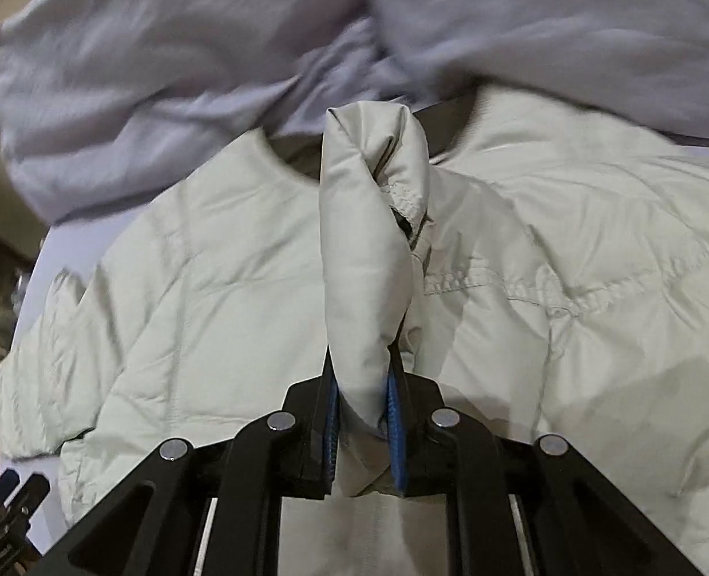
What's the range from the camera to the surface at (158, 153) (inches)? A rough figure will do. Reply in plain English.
In camera coordinates, the surface at (158, 153) has a depth of 13in.
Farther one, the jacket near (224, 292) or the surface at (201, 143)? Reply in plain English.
In terms of distance to the camera, between the jacket near (224, 292) and the surface at (201, 143) the larger belongs to the surface at (201, 143).
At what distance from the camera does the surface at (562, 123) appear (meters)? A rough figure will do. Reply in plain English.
Along the camera's viewing axis, the surface at (562, 123) is 0.22m out.
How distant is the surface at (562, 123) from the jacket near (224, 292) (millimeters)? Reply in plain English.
The jacket near (224, 292) and the surface at (562, 123) sit about 293mm from each other.
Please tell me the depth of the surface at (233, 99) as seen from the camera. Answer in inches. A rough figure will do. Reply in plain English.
The depth of the surface at (233, 99) is 11in.
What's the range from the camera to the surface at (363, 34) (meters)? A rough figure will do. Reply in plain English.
The camera sees the surface at (363, 34) at a depth of 0.27m.
